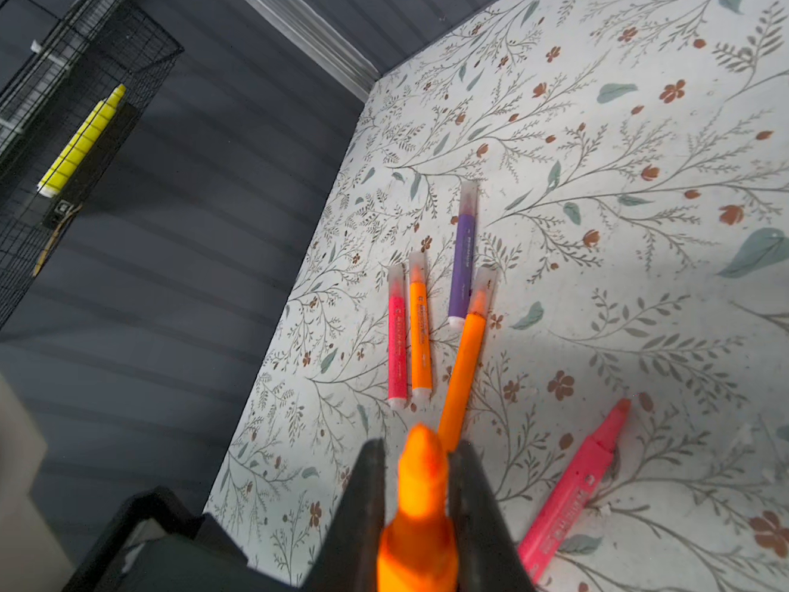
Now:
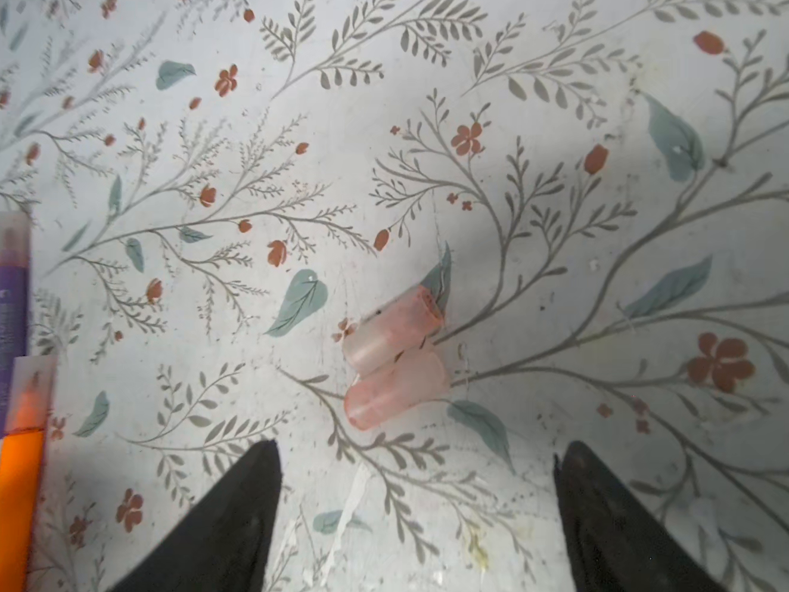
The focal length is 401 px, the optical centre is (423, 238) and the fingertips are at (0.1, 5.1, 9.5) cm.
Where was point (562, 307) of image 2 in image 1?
out of view
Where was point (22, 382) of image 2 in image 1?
[480, 284]
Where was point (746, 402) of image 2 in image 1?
out of view
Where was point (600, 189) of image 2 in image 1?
out of view
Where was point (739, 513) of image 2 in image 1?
out of view
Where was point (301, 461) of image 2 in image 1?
[760, 378]
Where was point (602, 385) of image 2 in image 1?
out of view
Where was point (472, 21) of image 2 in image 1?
out of view
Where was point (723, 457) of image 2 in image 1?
out of view
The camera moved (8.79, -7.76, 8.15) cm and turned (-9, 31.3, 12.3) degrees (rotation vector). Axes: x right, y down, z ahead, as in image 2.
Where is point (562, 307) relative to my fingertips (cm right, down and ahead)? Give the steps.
In image 1: out of view, so can't triangulate
Depth ≈ 13.4 cm
Right of the camera = (x - centre x) × depth / focal length = (562 - 423) × 13.4 / 401 = 4.6 cm
Down from the camera = (y - centre y) × depth / focal length = (307 - 238) × 13.4 / 401 = 2.3 cm
From the fingertips = (right, down, depth) - fingertips = (4.6, 2.3, 13.4) - (0.1, 5.1, 9.5) = (4.5, -2.8, 3.9) cm
Would the fingertips close on that exact spot? no
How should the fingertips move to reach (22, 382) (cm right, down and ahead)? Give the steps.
In image 1: (480, 284)
Lens distortion: small
Without the rotation = (480, 284) rotated by (9, -31.3, -12.3) degrees = (255, 232)
Parallax in x = 255 - 22 = 233 px
Pixels from centre = 255 - 423 = -168 px
Depth = (focal length × move right - pixels from centre × move ahead) / parallax = (401 × 8.79 - (-168) × 8.15) / 233 = (3524.79 - (-1369.2)) / 233 = 4893.99 / 233 = 21.0 cm
Right of the camera ≈ -21.0 cm
Down from the camera ≈ 7.1 cm
From the fingertips = (right, down, depth) - fingertips = (-21.0, 7.1, 21.0) - (0.1, 5.1, 9.5) = (-21.1, 2.0, 11.5) cm
Would the fingertips close on that exact spot? no
